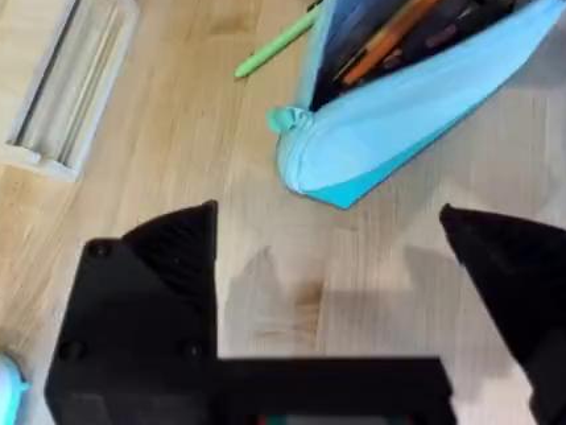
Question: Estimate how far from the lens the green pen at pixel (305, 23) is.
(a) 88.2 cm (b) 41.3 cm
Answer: b

